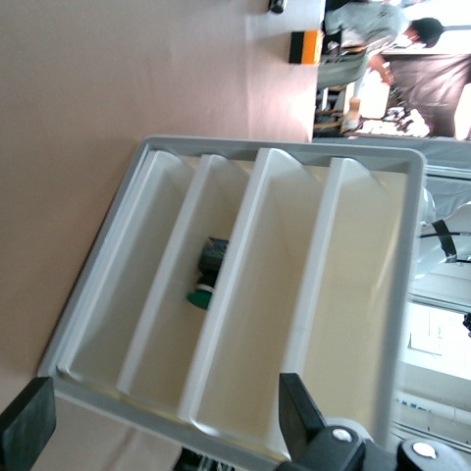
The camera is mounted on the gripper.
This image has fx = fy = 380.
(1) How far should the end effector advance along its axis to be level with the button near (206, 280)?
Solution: around 25.8cm
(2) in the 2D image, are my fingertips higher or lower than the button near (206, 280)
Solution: lower
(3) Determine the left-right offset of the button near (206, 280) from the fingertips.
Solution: right: 2.5cm
